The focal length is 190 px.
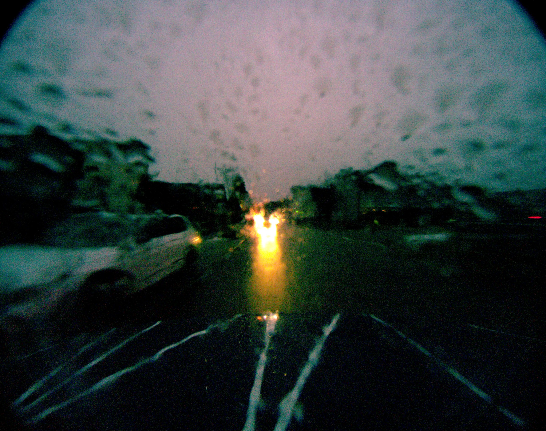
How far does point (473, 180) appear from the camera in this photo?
10.5 meters

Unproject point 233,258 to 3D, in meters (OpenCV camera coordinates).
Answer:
(-1.63, 1.66, 7.78)

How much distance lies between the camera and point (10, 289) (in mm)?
1959

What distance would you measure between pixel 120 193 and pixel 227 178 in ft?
54.5

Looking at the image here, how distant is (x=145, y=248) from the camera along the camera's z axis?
3261 mm

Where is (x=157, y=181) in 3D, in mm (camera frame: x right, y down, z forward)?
(-20226, -6189, 33207)

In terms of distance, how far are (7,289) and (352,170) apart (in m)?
41.6

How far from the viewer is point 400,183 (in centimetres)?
3624

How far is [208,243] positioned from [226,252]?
2.68 metres

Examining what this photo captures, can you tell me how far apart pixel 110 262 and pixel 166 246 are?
1329 mm

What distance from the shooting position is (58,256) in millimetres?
2447

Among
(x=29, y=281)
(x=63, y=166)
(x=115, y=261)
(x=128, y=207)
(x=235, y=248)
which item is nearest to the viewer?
(x=29, y=281)

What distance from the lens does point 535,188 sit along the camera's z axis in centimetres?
5660

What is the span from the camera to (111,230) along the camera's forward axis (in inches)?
130

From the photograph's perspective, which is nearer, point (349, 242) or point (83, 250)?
point (83, 250)

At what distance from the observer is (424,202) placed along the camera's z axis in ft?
119

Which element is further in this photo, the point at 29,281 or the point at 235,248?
the point at 235,248

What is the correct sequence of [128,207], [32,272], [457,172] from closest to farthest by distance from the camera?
[32,272], [457,172], [128,207]

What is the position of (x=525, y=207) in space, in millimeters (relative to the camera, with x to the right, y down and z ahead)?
(73405, -2941, 55948)

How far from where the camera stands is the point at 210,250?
9.15 metres

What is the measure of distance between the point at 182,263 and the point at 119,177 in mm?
24266

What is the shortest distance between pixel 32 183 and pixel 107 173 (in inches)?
521
